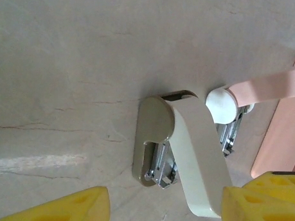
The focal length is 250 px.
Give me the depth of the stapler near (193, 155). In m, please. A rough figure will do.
0.13m.
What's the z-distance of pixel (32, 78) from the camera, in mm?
100mm.
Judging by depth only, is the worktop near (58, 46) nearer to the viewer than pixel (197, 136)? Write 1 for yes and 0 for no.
1
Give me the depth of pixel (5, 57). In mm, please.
91mm.
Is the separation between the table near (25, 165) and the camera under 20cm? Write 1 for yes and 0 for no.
1
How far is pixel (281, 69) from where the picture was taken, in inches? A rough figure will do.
10in.
